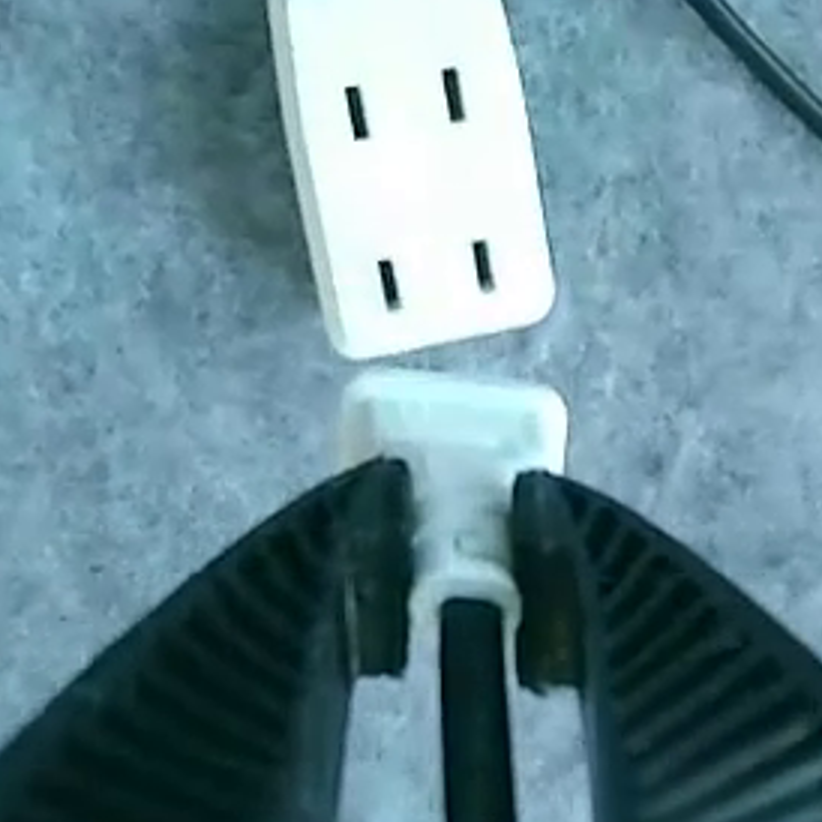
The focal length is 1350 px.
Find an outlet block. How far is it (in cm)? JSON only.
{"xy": [412, 145], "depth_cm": 16.4}
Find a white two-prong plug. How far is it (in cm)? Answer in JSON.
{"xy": [448, 436], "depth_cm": 13.2}
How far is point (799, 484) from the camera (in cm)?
20.0
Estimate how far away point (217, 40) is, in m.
0.175
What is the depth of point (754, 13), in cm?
18.7
